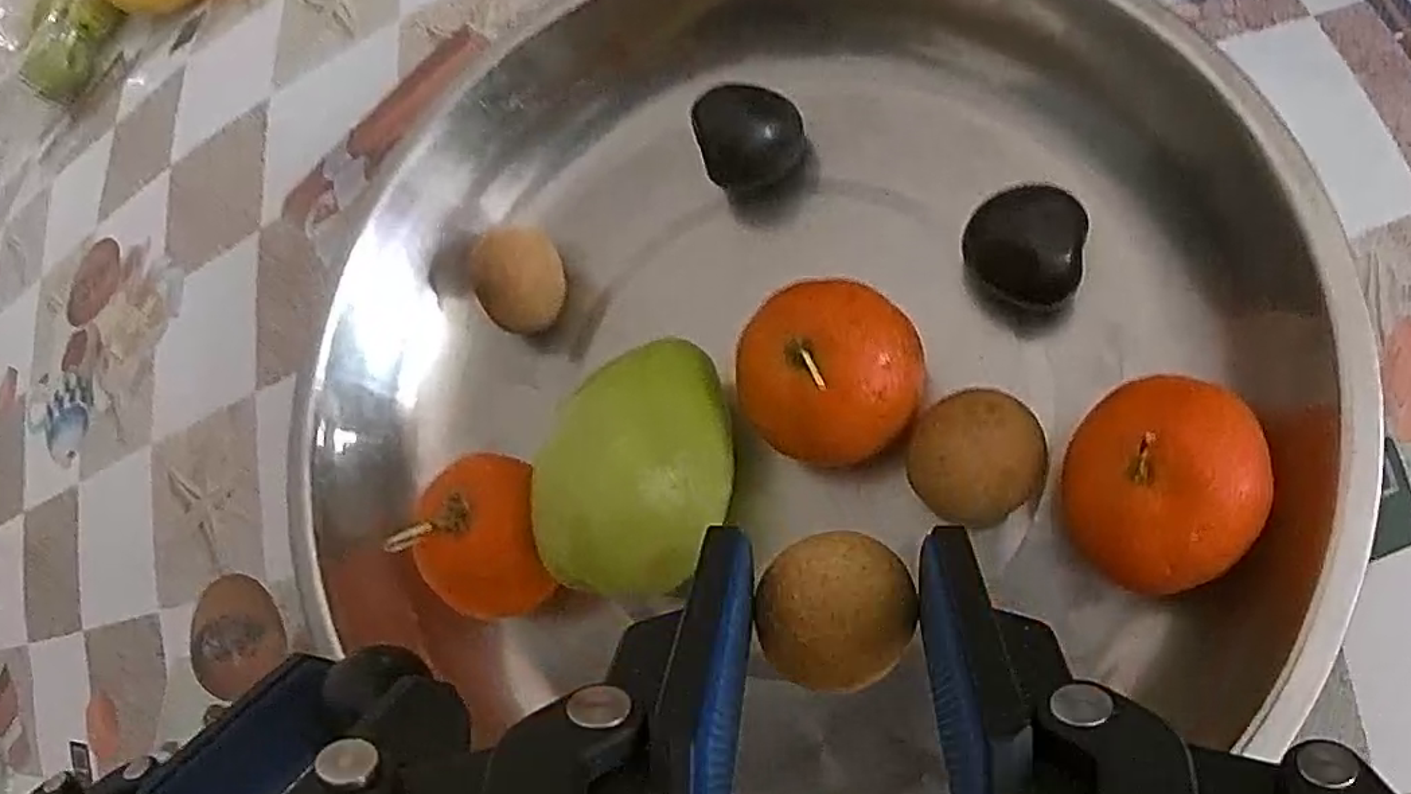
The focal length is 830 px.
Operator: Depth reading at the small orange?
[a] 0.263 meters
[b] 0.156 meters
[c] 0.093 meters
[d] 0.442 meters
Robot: [b]
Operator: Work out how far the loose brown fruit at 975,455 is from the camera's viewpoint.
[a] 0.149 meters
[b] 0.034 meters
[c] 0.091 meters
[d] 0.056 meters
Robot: [a]
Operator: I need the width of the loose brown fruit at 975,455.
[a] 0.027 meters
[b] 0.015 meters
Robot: [a]
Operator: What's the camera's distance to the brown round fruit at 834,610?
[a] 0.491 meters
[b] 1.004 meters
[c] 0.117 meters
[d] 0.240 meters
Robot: [c]
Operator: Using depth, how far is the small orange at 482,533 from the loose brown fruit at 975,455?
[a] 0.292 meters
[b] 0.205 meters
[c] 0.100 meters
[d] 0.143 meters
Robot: [c]
